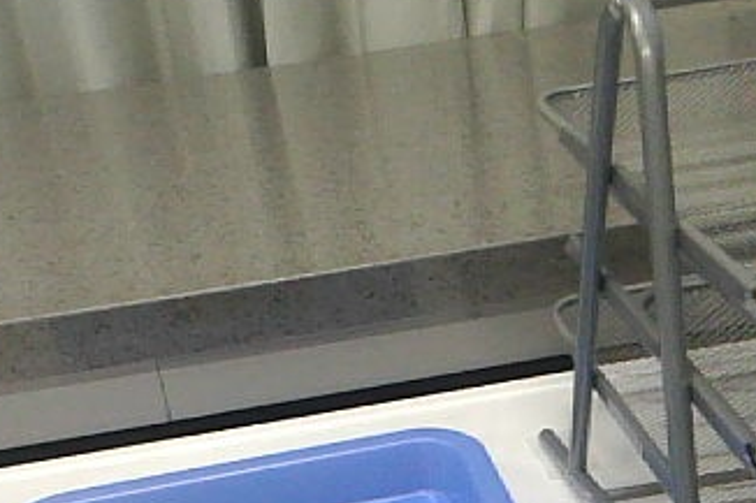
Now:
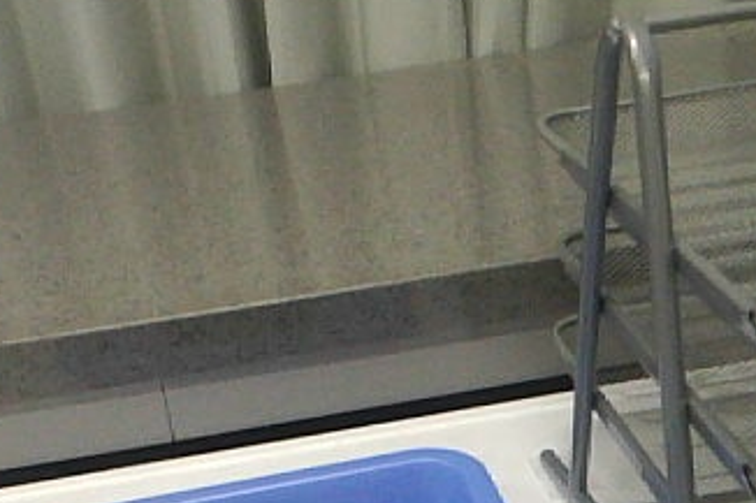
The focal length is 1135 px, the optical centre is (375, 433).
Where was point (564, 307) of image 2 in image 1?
[564, 286]
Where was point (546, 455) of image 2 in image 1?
[545, 435]
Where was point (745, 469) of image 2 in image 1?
[748, 448]
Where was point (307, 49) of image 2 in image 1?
[304, 29]
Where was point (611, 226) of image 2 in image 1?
[612, 204]
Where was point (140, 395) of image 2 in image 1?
[136, 375]
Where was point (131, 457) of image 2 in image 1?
[127, 439]
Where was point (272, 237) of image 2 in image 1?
[269, 217]
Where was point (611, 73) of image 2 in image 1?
[612, 50]
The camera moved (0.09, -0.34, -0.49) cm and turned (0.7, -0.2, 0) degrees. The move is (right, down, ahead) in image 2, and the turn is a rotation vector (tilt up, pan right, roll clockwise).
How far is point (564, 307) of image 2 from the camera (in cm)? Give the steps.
Match in image 1: (564, 286)
Lens distortion: small
With the camera's turn undone = (564, 286) rotated by (-0.7, 0.2, 0) degrees = (568, 300)
Disparity in y = 300 - 307 = -7 px, too small to triangulate
Depth ≈ 71.0 cm
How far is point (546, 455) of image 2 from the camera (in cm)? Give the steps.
Match in image 1: (545, 435)
Lens distortion: small
With the camera's turn undone = (545, 435) rotated by (-0.7, 0.2, 0) degrees = (549, 449)
Disparity in y = 449 - 455 = -6 px, too small to triangulate
Depth ≈ 65.7 cm
